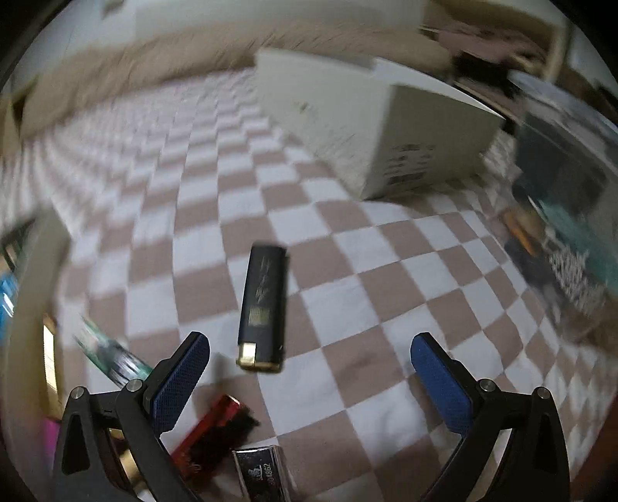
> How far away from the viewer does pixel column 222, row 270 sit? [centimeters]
Around 14.9 cm.
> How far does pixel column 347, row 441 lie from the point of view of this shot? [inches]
Around 3.8 in.
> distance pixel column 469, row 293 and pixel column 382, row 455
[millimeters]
Around 136 mm.
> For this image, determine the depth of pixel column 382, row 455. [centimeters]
Around 9.0 cm.
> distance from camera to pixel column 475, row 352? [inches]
Around 5.1 in.
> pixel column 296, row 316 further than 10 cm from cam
Yes.
